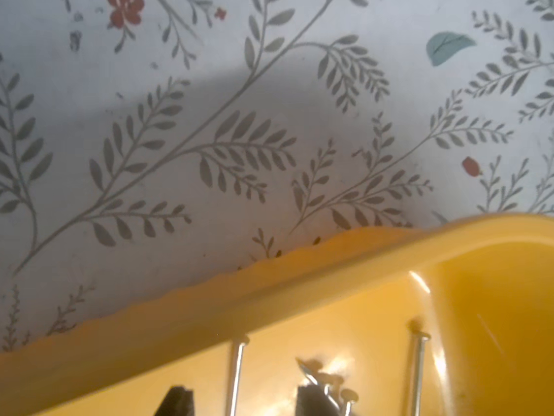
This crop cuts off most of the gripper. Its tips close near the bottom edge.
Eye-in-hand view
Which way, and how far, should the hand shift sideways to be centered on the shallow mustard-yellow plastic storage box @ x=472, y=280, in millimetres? right by 84
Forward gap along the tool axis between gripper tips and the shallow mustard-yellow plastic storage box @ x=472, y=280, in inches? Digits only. 1.3
